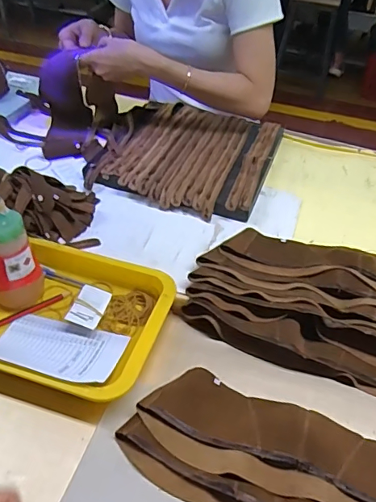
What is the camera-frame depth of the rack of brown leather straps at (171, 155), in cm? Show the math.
Edges: (84, 150), (261, 188)
True size across the line of sight ≈ 33.8 cm
Apparent size = √((261 − 84)² + (188 − 150)²) = 181 px
Focal length ≈ 470 px
Depth = focal length × true size ÷ apparent size = 470 × 33.8 ÷ 181 = 87.8 cm
